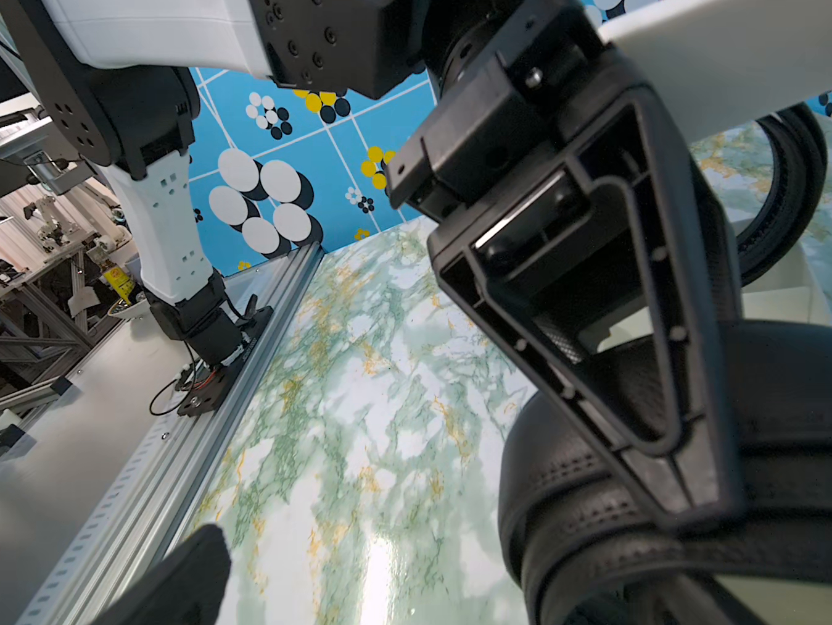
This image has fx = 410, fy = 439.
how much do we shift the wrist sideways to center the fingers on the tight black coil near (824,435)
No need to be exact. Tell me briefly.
Around 0.07 m right.
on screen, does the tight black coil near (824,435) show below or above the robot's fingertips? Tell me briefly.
In the photo, the tight black coil near (824,435) is above the robot's fingertips.
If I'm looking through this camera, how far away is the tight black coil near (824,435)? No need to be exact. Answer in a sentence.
I'd say 0.07 m.
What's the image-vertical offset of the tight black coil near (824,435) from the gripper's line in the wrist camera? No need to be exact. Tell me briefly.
About 0.04 m up.
